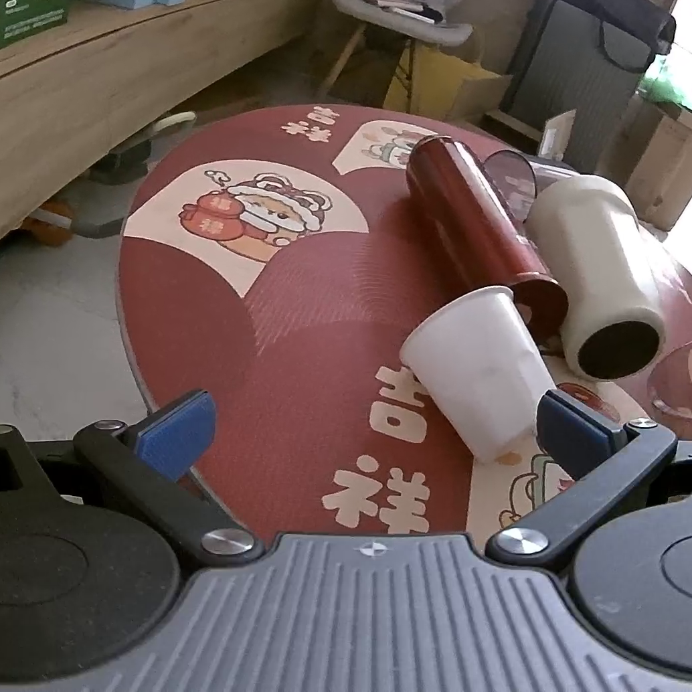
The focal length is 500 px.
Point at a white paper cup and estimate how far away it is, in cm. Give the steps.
Position in the image: (473, 355)
Edge pixels: (438, 406), (530, 335)
Apparent span = √((530 − 438)² + (406 − 335)²) = 116 px
Real span ≈ 5.2 cm
Distance = focal length × real span / apparent span = 500 × 5.2 / 116 = 22.4 cm
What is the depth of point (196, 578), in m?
0.05
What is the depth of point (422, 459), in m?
0.21
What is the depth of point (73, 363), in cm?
66.6
